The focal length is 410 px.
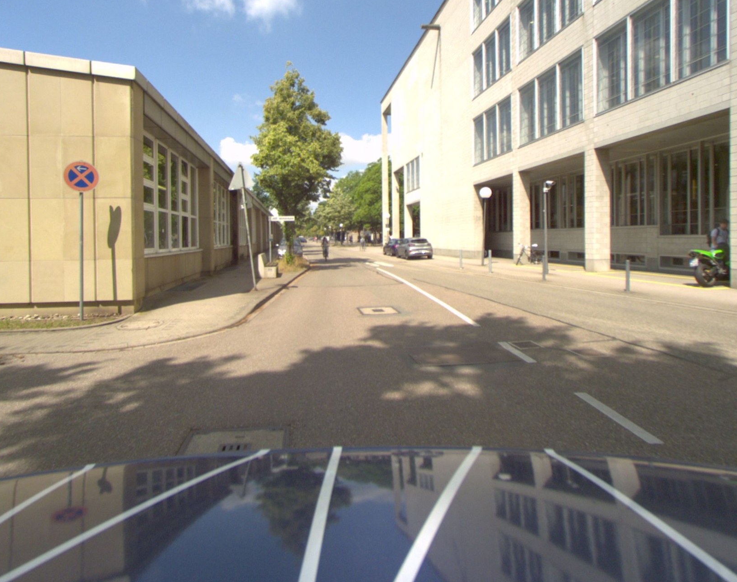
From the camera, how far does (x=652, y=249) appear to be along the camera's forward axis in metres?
17.0

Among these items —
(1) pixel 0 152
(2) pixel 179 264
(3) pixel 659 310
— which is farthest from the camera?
(2) pixel 179 264

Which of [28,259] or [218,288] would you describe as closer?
[28,259]

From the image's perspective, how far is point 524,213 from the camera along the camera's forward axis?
21244 mm

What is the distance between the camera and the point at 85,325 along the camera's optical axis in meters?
7.83

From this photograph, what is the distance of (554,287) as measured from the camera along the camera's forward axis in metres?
13.0

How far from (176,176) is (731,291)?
15.7 metres

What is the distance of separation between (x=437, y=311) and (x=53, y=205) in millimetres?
8053

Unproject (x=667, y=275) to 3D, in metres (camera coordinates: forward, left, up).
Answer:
(14.61, -9.91, 0.61)

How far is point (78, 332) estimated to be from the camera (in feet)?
23.4

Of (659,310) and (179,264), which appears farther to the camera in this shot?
(179,264)

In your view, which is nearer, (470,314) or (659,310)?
(470,314)

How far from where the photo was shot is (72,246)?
303 inches

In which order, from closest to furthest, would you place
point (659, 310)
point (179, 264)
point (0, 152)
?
point (0, 152) < point (659, 310) < point (179, 264)

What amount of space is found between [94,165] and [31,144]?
1.23 metres

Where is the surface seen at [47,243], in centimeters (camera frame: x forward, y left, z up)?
(762, 636, 92)

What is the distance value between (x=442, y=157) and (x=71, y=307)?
1100 inches

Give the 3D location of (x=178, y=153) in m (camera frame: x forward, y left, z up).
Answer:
(12.48, 6.18, 4.43)

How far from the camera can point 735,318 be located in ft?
27.7

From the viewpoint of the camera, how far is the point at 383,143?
51.3 m

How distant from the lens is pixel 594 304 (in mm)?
9891

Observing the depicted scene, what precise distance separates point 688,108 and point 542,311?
852cm

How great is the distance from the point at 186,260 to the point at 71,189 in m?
6.13
